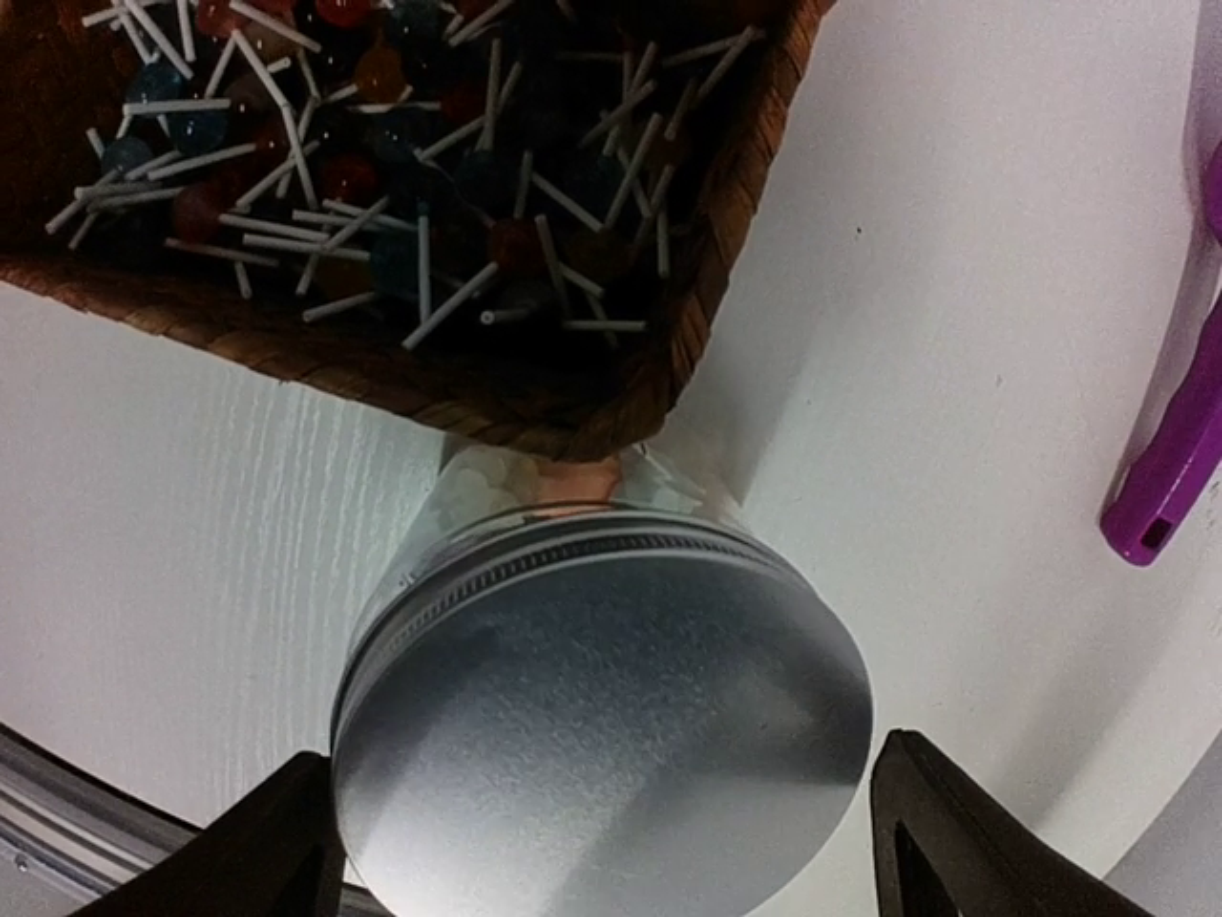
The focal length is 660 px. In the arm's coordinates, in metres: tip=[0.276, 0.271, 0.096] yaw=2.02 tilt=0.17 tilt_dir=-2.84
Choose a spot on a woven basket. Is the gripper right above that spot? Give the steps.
Woven basket: pixel (197, 314)
Spot straight below the gripper: (593, 794)
Offset right in the picture ≈ -0.067 m
Offset up in the picture ≈ 0.073 m
Picture right, in the arm's axes = (cos(yaw), sin(yaw)) = (cos(2.02), sin(2.02)) = (-0.434, 0.901)
Picture up, in the arm's axes = (-sin(yaw), cos(yaw)) = (-0.901, -0.434)
Move = offset right × picture right + offset up × picture up = -0.067 × (-0.434, 0.901) + 0.073 × (-0.901, -0.434) = (-0.037, -0.092) m
Target = tip + move = (0.276, 0.271) + (-0.037, -0.092) = (0.239, 0.179) m
Distance to move = √((-0.037)² + (-0.092)²) = 0.099 m
Lined up (within 0.02 m)? 0.099 ≥ 0.02, so no
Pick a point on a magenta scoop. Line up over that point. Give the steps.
Magenta scoop: pixel (1169, 476)
Spot straight below the gripper: (593, 794)
Offset right in the picture ≈ 0.198 m
Offset up in the picture ≈ 0.021 m
Picture right, in the arm's axes = (cos(yaw), sin(yaw)) = (cos(2.02), sin(2.02)) = (-0.434, 0.901)
Picture up, in the arm's axes = (-sin(yaw), cos(yaw)) = (-0.901, -0.434)
Move = offset right × picture right + offset up × picture up = 0.198 × (-0.434, 0.901) + 0.021 × (-0.901, -0.434) = (-0.105, 0.169) m
Target = tip + move = (0.276, 0.271) + (-0.105, 0.169) = (0.171, 0.440) m
Distance to move = √((-0.105)² + 0.169²) = 0.199 m
Already lined up (within 0.02 m)? 0.199 ≥ 0.02, so no
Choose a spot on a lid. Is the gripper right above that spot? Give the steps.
Lid: pixel (604, 717)
Spot straight below the gripper: (593, 794)
Offset right in the picture ≈ 0.002 m
Offset up in the picture ≈ 0.020 m
Picture right, in the arm's axes = (cos(yaw), sin(yaw)) = (cos(2.02), sin(2.02)) = (-0.434, 0.901)
Picture up, in the arm's axes = (-sin(yaw), cos(yaw)) = (-0.901, -0.434)
Move = offset right × picture right + offset up × picture up = 0.002 × (-0.434, 0.901) + 0.020 × (-0.901, -0.434) = (-0.019, -0.007) m
Target = tip + move = (0.276, 0.271) + (-0.019, -0.007) = (0.257, 0.264) m
Distance to move = √((-0.019)² + (-0.007)²) = 0.02025 m
Lined up (within 0.02 m)? 0.02025 ≥ 0.02, so no
